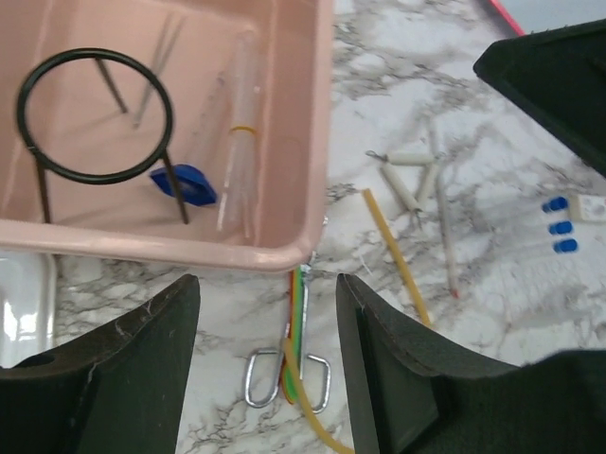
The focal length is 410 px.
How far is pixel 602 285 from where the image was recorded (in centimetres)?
49.8

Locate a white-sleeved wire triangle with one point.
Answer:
(410, 175)

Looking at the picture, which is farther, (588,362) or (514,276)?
(514,276)

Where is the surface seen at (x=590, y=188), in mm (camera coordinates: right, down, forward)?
(362, -48, 525)

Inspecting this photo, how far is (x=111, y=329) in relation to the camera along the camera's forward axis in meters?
0.091

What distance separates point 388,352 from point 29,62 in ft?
1.096

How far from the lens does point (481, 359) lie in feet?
0.254

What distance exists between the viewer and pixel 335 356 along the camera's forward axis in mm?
373

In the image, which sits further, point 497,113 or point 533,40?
point 497,113

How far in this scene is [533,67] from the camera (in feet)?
0.478

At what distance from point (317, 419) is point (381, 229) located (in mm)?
187

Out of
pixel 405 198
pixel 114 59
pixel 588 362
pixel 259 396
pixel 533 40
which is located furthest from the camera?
pixel 405 198

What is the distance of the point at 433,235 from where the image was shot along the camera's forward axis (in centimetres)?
43.4

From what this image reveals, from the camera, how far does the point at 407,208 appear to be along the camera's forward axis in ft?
1.404

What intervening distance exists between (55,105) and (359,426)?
347mm

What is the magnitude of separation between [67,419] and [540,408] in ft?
0.191

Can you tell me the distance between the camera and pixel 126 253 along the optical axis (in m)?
0.199

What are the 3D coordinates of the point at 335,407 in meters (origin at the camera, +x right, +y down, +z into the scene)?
(0.029, 0.161, 0.364)
